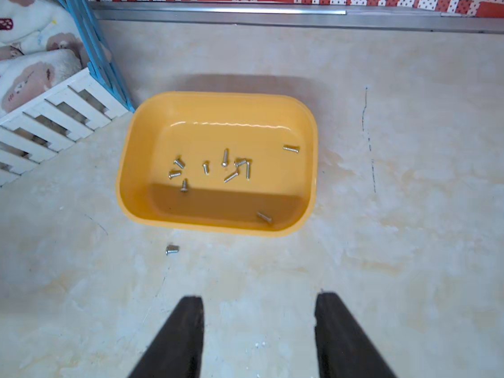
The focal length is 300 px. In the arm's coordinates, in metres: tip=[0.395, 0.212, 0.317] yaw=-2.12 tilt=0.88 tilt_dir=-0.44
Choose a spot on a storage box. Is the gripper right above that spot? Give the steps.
Storage box: pixel (219, 105)
Spot straight below the gripper: (284, 295)
Error right in the picture ~ -0.080 m
Error up in the picture ~ 0.222 m
Picture right, in the arm's axes = (cos(yaw), sin(yaw)) = (cos(-2.12), sin(-2.12)) = (-0.522, -0.853)
Picture up, in the arm's axes = (-sin(yaw), cos(yaw)) = (0.853, -0.522)
Move = error right * picture right + error up * picture up = -0.080 * (-0.522, -0.853) + 0.222 * (0.853, -0.522) = (0.231, -0.048) m
New position = tip + move = (0.395, 0.212) + (0.231, -0.048) = (0.626, 0.164) m
Distance to move = sqrt(0.231**2 + (-0.048)**2) = 0.236 m
Lined up (within 0.02 m)? 0.236 >= 0.02, so no
